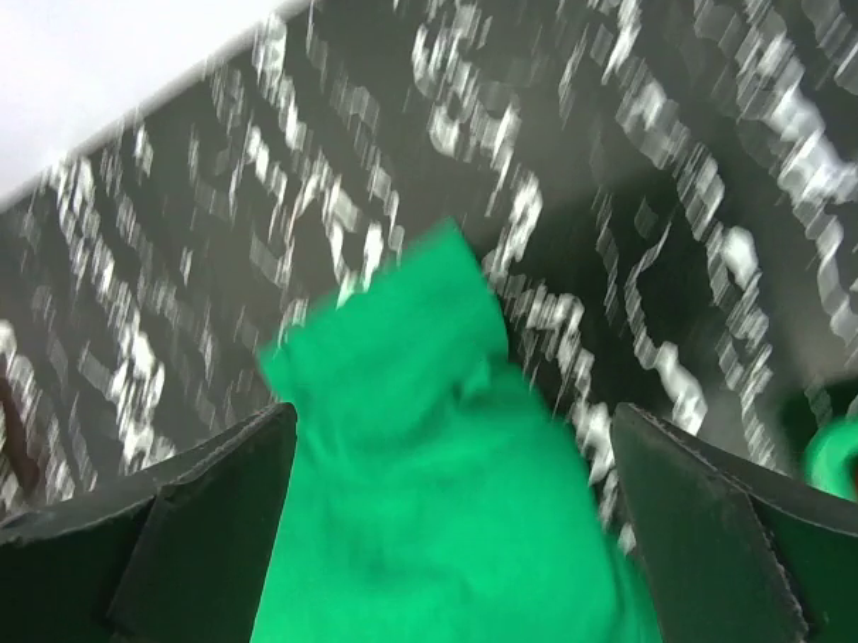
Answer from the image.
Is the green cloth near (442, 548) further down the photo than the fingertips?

yes

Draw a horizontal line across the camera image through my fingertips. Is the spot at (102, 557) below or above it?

below

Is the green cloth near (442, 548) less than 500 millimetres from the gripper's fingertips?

yes

